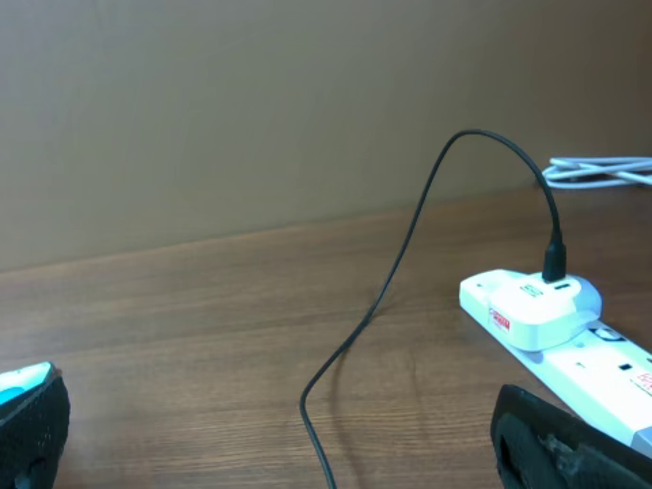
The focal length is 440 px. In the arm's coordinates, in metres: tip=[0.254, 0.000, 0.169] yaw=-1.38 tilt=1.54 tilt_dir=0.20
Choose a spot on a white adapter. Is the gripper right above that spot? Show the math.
White adapter: pixel (539, 311)
Where the gripper would land: below the image
Error right in the image: about 0.149 m
Error up in the image: about 0.173 m
Image right, in the arm's axes = (cos(yaw), sin(yaw)) = (cos(-1.38), sin(-1.38)) = (0.190, -0.982)
Image up, in the arm's axes = (-sin(yaw), cos(yaw)) = (0.982, 0.190)
Move = error right * image right + error up * image up = 0.149 * (0.190, -0.982) + 0.173 * (0.982, 0.190) = (0.198, -0.113) m
New position = tip + move = (0.254, 0.000) + (0.198, -0.113) = (0.452, -0.113) m
Distance to move = sqrt(0.198^2 + (-0.113)^2) = 0.228 m
Lined up (within 0.02 m)? 0.228 >= 0.02, so no
